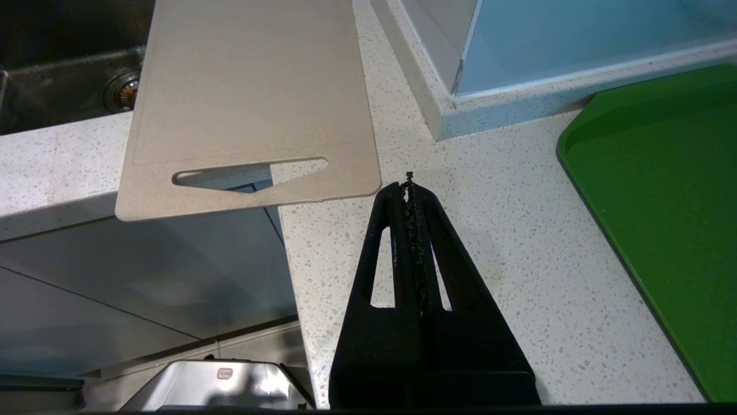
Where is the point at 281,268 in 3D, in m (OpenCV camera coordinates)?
(-0.166, 0.112, 0.701)

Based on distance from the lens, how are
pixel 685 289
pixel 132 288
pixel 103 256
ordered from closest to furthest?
pixel 685 289
pixel 103 256
pixel 132 288

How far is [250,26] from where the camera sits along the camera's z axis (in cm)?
46.6

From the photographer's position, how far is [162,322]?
80.2cm

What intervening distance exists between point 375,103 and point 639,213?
287mm

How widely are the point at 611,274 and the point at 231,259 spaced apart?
0.517 m

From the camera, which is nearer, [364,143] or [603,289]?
[603,289]

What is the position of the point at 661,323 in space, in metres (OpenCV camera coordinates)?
(0.243, 0.094, 0.304)

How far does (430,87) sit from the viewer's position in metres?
0.371

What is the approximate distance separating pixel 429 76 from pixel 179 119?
26.8cm

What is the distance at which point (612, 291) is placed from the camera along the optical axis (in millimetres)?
318

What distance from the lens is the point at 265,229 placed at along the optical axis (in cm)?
53.8

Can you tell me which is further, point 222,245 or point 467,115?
point 222,245

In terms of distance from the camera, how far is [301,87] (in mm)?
422

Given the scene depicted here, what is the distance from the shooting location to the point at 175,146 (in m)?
0.382

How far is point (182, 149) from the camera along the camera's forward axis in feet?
1.248

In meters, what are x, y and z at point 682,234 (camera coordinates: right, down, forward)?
(0.292, 0.023, 0.341)

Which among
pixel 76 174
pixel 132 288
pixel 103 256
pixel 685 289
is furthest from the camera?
pixel 132 288

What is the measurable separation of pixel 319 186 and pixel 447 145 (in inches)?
5.52

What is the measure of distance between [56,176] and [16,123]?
409 millimetres

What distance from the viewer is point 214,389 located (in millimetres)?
835

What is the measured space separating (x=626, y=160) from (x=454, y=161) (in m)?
0.181

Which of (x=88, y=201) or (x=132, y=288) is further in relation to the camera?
(x=132, y=288)
